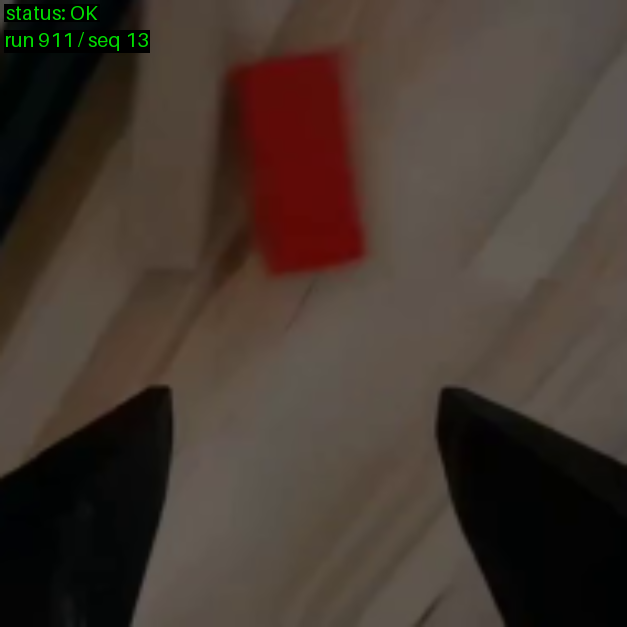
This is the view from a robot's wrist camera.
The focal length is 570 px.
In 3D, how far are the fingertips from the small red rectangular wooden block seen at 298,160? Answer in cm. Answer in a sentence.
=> I estimate 8.0 cm.
